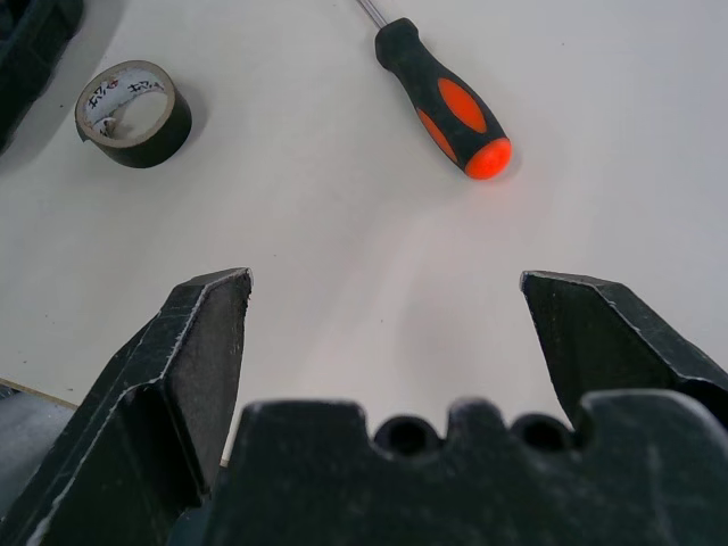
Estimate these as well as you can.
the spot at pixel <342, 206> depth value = 21.6 centimeters.
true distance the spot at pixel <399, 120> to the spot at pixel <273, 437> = 20.2 centimeters.
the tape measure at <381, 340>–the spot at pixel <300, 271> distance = Not in this picture.
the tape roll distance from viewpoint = 24.5 centimeters.
